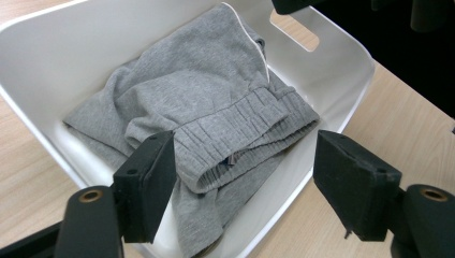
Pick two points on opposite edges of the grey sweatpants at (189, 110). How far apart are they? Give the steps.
True size ≈ 17.3 cm
Edge pixels: (140, 55), (259, 188)
Apparent size = √((259 - 140)² + (188 - 55)²) = 178 px
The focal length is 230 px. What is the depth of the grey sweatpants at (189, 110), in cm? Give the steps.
Distance = focal length × true size / apparent size = 230 × 17.3 / 178 = 22.4 cm
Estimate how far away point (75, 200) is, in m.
0.063
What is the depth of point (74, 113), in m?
0.212
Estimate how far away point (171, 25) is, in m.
0.255
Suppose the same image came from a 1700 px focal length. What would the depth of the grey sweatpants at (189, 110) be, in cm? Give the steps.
Distance = focal length × true size / apparent size = 1700 × 17.3 / 178 = 165.2 cm
